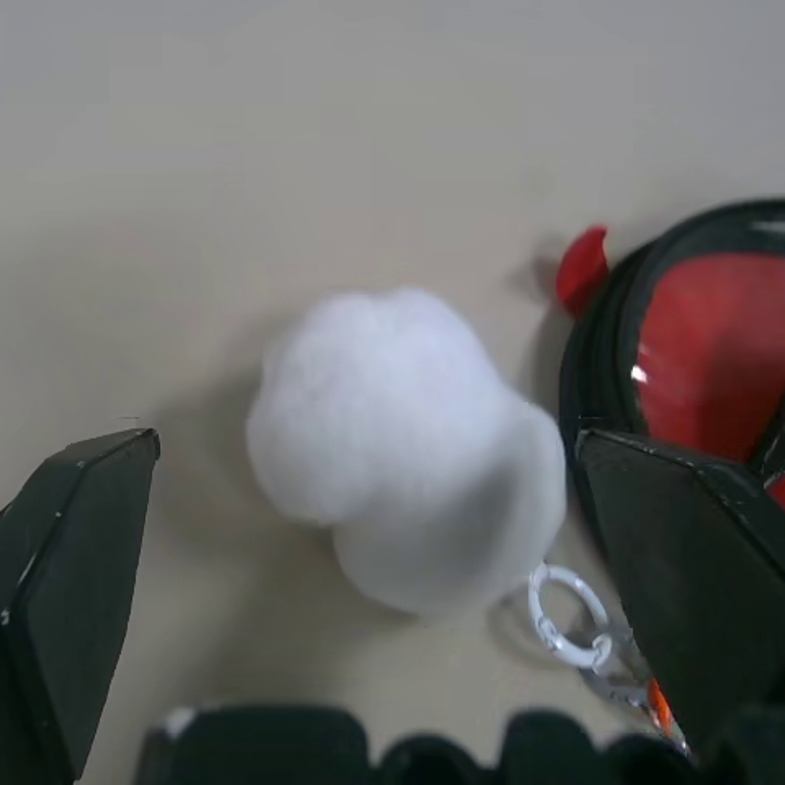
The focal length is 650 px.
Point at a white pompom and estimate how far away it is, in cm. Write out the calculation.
Pixel: (390, 437)
Endpoints: (289, 333), (528, 572)
Span in the image = √((528 − 289)² + (572 − 333)²) = 338 px
Physical span ≈ 5.8 cm
Depth = focal length × physical span ÷ span in the image = 650 × 5.8 ÷ 338 = 11.2 cm
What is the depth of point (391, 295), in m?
0.12
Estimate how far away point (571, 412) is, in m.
0.16
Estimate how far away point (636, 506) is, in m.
0.09
